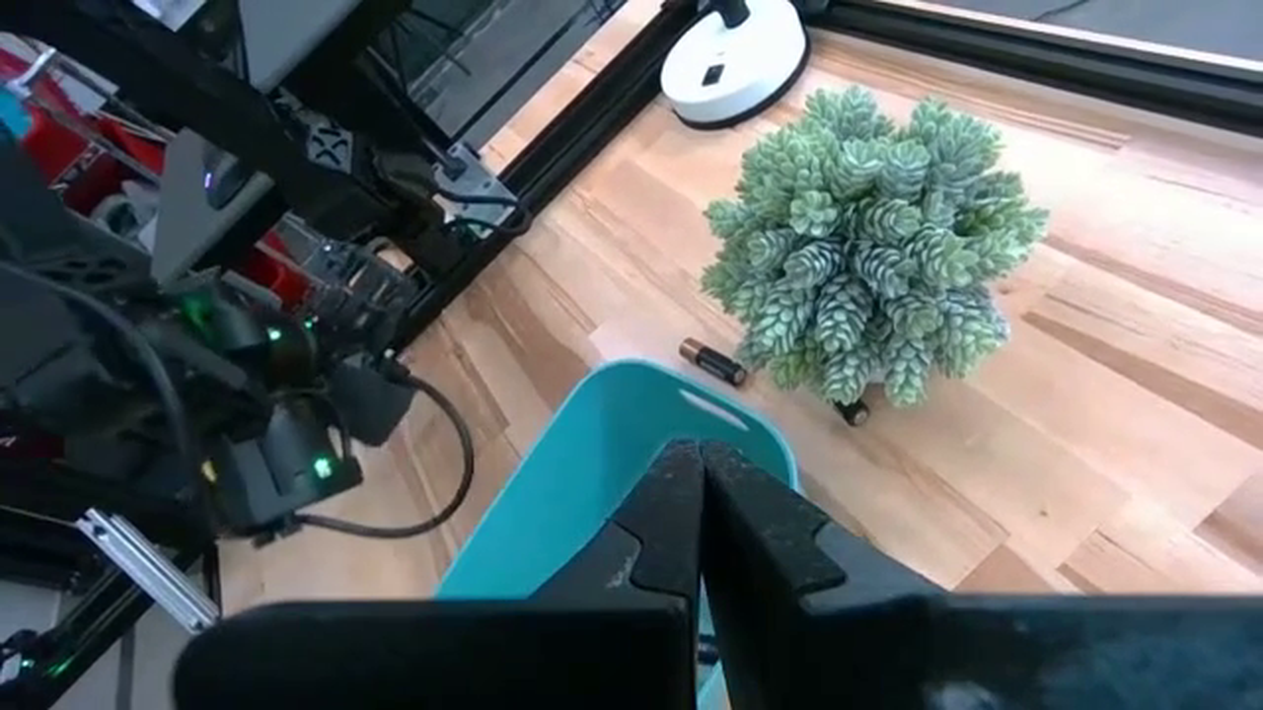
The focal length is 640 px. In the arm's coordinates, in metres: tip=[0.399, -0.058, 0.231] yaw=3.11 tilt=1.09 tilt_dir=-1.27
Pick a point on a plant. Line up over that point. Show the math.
Plant: pixel (867, 235)
Where the gripper would land: (957, 682)
Offset right in the image ≈ 0.025 m (measured parallel to the ground, though from here the point appears left of the landing spot)
Offset up in the image ≈ 0.143 m
Image right, in the arm's axes = (cos(yaw), sin(yaw)) = (cos(3.11), sin(3.11)) = (-1.000, 0.032)
Image up, in the arm's axes = (-sin(yaw), cos(yaw)) = (-0.032, -1.000)
Move = offset right · image right + offset up · image up = 0.025 · (-1.000, 0.032) + 0.143 · (-0.032, -1.000) = (-0.030, -0.142) m
Goal = tip + move = (0.399, -0.058) + (-0.030, -0.142) = (0.369, -0.200) m
Length of the move = √((-0.030)² + (-0.142)²) = 0.145 m
Lined up before moving (within 0.02 m)? 0.145 ≥ 0.02, so no
